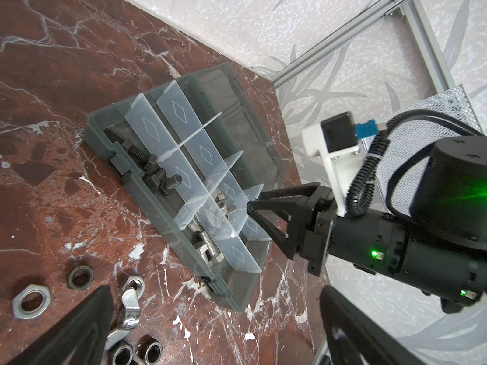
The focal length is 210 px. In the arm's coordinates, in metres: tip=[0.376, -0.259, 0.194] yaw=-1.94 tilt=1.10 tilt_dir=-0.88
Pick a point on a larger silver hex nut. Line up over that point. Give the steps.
Larger silver hex nut: pixel (21, 314)
Spot straight below the gripper: (94, 291)
Gap right in the image ≈ -0.053 m
Gap up in the image ≈ -0.015 m
Image right, in the arm's axes = (cos(yaw), sin(yaw)) = (cos(-1.94), sin(-1.94)) = (-0.361, -0.933)
Image up, in the arm's axes = (-sin(yaw), cos(yaw)) = (0.933, -0.361)
Move = gap right · image right + gap up · image up = -0.053 · (-0.361, -0.933) + (-0.015) · (0.933, -0.361) = (0.005, 0.055) m
Target = tip + move = (0.376, -0.259) + (0.005, 0.055) = (0.381, -0.204) m
Distance to move = √(0.005² + 0.055²) = 0.055 m
Lined up to begin with (within 0.02 m)? 0.055 ≥ 0.02, so no
